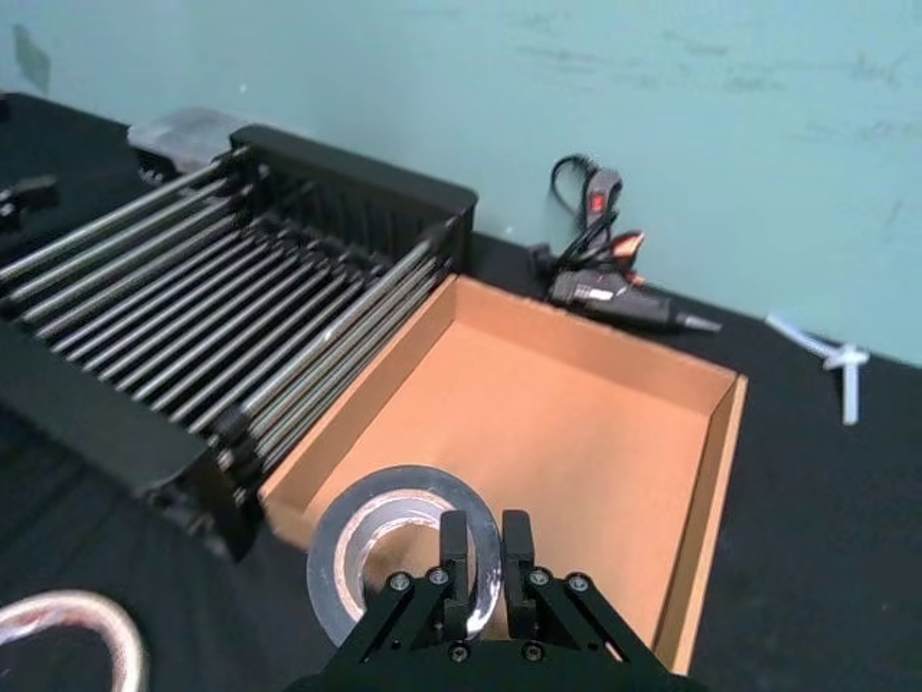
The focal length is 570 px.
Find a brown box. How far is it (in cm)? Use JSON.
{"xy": [581, 424], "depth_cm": 35.7}
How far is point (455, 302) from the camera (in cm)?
41.0
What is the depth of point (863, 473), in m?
0.339
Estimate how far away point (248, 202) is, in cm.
47.4
